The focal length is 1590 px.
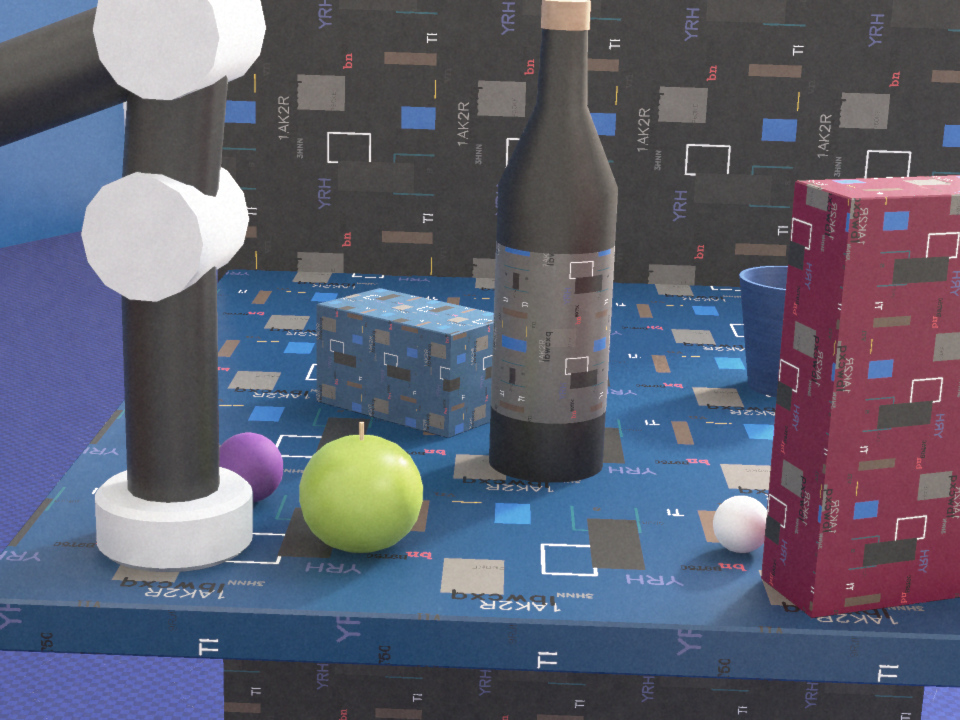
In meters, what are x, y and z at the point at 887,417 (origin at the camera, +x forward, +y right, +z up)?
(0.816, 0.209, -0.030)

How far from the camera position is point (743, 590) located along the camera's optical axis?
867mm

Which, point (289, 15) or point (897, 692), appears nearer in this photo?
point (289, 15)

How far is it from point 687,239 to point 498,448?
59.0 cm

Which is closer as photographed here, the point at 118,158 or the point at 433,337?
the point at 433,337

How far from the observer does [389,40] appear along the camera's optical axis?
151.6 cm

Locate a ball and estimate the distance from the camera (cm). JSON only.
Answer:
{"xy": [253, 462], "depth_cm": 94.8}

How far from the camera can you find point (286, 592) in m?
0.846

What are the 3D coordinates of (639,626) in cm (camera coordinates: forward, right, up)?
(82.3, 8.3, -13.8)

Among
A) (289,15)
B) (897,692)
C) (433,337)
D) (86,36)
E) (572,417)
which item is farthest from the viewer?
(897,692)

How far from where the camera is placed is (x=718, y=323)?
1.431 metres

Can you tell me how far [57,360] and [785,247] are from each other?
2548 millimetres

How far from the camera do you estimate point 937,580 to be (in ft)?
2.812

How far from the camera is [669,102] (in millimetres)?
1526

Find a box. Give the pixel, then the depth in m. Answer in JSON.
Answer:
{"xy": [406, 360], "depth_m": 1.108}

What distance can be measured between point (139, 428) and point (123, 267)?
3.67 inches

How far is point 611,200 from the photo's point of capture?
3.245 ft

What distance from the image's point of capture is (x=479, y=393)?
1118 millimetres

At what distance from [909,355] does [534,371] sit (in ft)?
0.874
